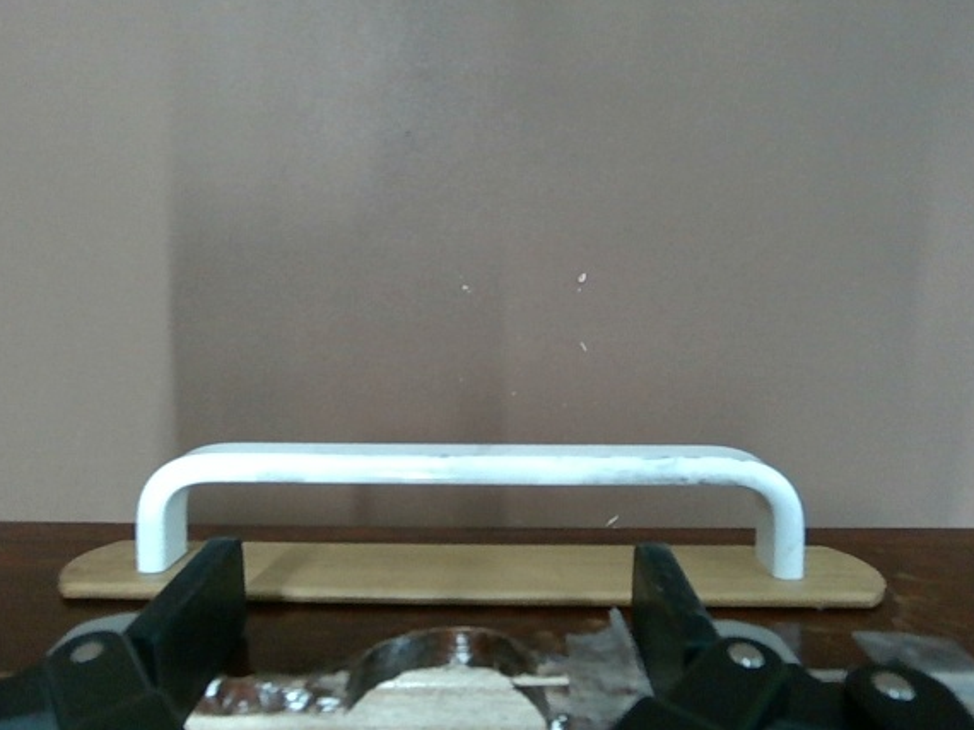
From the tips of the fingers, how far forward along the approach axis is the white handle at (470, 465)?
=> 3.0cm
